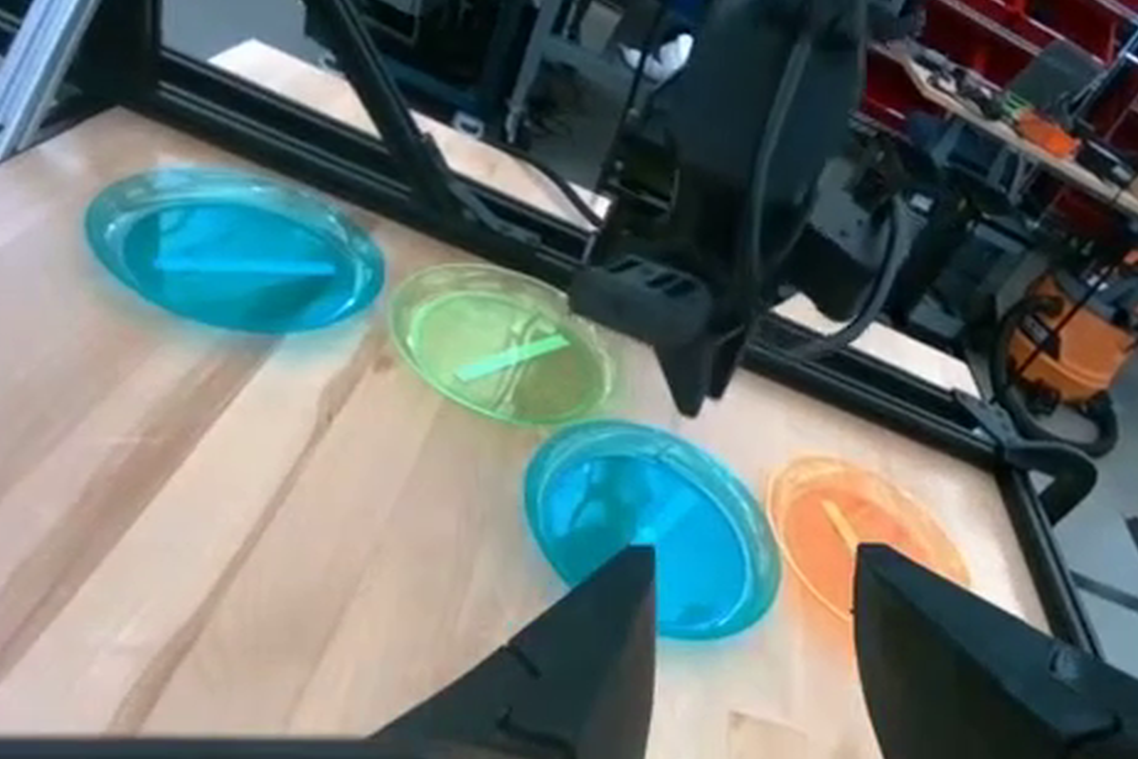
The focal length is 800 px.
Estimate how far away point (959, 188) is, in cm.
284.0
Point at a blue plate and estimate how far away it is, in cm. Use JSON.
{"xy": [629, 486], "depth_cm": 47.6}
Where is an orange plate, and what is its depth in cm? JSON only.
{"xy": [836, 508], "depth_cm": 55.0}
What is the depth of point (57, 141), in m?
0.477
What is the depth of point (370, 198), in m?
0.558
